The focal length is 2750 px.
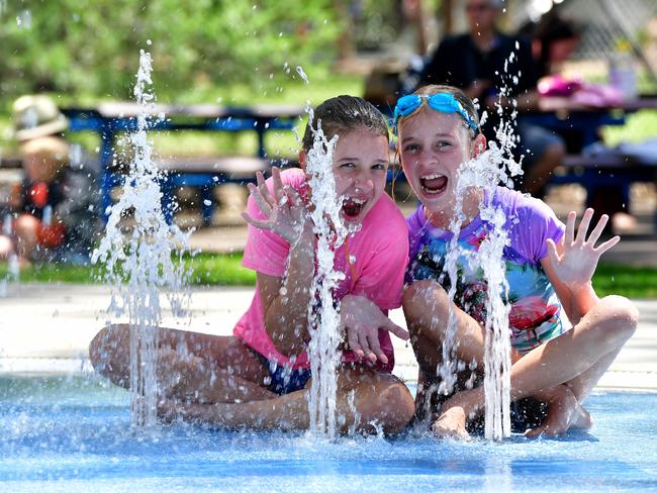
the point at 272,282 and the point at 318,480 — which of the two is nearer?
the point at 318,480

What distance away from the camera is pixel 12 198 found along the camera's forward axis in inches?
703

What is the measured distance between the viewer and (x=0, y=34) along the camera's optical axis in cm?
2539

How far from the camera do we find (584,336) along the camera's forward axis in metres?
7.35

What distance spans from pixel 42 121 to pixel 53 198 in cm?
112

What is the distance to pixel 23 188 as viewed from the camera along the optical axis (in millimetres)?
17375

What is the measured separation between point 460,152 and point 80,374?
237 cm

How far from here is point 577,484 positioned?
628 cm

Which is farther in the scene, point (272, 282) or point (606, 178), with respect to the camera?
point (606, 178)

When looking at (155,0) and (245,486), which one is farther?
(155,0)

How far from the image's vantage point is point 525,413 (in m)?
7.93

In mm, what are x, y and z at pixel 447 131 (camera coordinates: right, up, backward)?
(340, 328, -7863)

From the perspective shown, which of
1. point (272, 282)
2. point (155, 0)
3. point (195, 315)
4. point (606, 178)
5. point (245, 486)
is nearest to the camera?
point (245, 486)

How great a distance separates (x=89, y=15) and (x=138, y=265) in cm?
1694

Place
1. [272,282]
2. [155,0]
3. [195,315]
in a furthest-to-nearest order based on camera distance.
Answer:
[155,0] → [195,315] → [272,282]

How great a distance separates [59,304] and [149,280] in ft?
16.0

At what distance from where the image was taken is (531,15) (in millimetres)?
42031

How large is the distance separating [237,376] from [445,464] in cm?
136

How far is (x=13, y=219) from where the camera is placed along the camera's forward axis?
17203mm

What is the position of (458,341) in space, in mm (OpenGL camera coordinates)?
(355, -261, -7520)

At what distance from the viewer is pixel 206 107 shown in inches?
788

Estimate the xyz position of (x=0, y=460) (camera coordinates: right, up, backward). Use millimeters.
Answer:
(-819, -534, -6863)

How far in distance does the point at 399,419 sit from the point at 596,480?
113 cm
